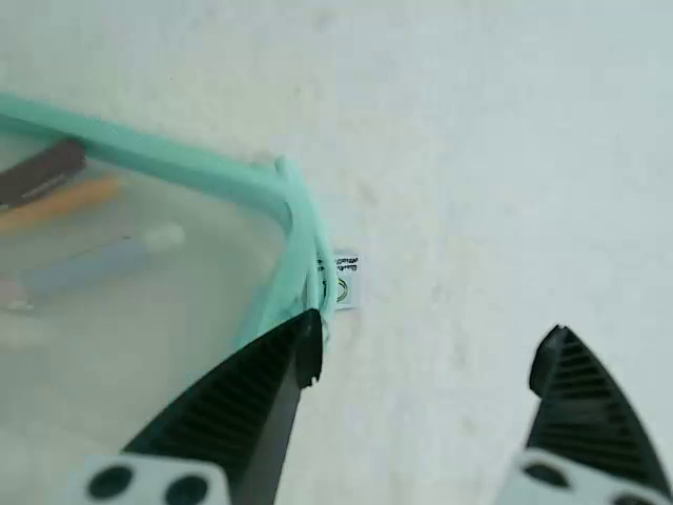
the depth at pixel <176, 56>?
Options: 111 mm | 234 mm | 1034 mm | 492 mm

234 mm

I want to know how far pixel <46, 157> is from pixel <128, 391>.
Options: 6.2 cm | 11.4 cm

11.4 cm

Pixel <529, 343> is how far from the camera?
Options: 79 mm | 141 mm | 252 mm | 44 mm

252 mm

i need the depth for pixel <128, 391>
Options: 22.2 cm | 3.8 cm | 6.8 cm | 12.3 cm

22.2 cm

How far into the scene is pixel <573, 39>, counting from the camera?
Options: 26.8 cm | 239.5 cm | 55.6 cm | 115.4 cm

26.8 cm

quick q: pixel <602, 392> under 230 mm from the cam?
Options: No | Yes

Yes

